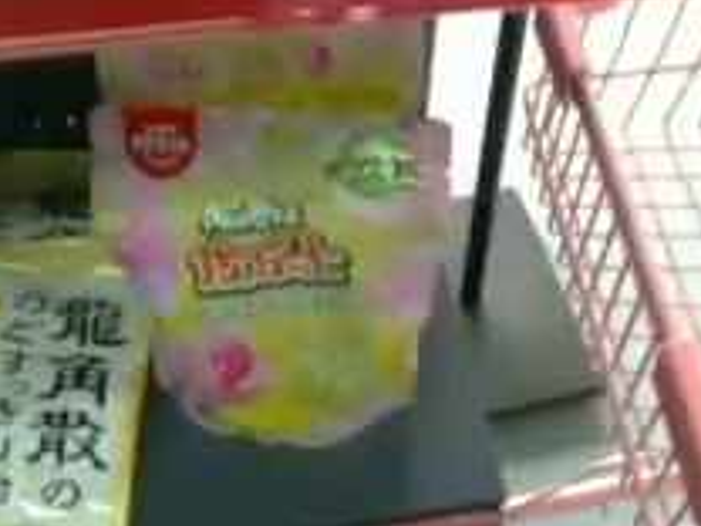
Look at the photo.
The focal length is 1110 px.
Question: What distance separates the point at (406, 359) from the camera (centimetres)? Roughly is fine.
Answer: Around 60 centimetres

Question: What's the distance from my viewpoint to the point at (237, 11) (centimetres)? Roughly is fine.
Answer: Around 27 centimetres

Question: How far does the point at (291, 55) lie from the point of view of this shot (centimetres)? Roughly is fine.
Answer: Around 57 centimetres

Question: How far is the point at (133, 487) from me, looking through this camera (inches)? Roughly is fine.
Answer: Around 24 inches

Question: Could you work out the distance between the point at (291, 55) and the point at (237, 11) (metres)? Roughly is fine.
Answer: Around 0.31 metres

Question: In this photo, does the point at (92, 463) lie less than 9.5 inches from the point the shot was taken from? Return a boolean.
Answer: False

